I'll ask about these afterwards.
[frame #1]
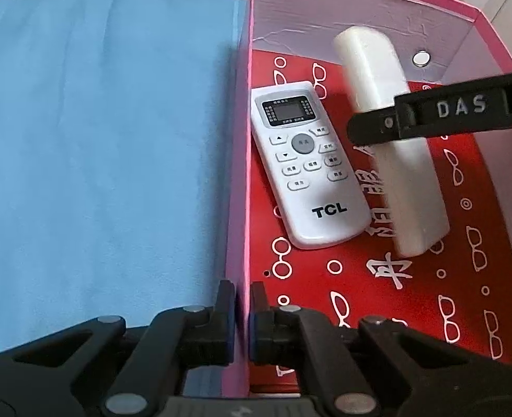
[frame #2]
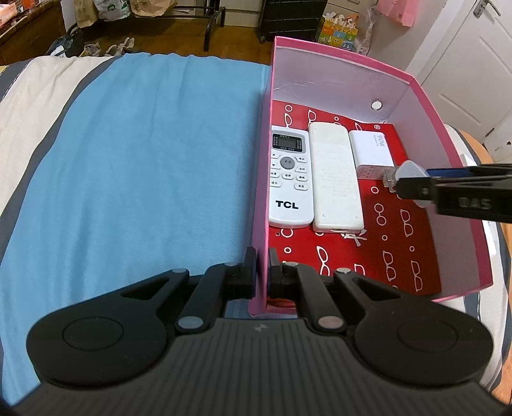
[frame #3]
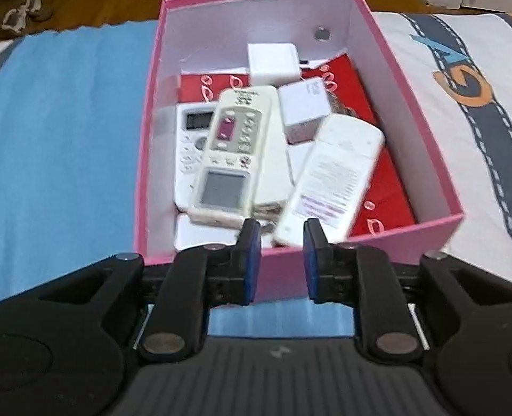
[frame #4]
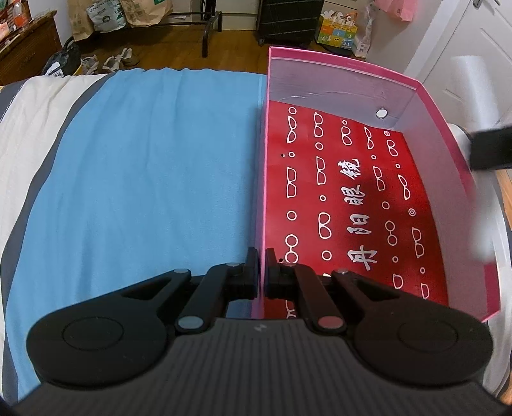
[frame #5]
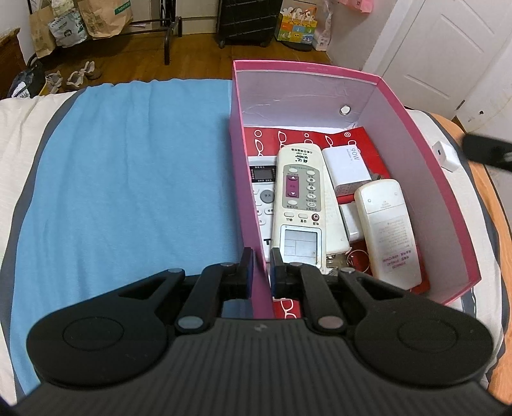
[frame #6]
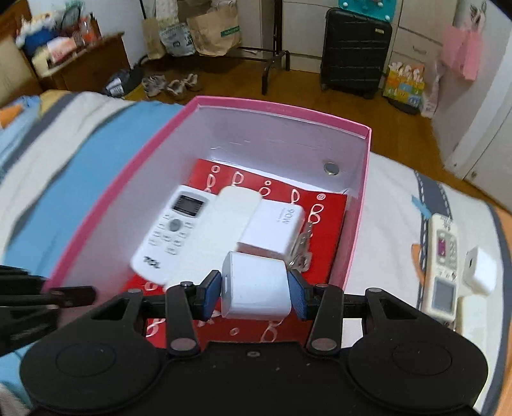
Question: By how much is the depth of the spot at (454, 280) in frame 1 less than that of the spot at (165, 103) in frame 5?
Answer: 0.101 metres

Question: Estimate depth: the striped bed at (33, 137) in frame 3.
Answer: around 0.413 metres

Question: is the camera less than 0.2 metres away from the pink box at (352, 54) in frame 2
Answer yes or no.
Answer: no

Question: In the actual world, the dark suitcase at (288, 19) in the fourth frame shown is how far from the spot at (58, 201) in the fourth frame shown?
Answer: around 1.405 metres

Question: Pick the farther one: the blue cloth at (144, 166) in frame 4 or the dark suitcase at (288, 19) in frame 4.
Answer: the dark suitcase

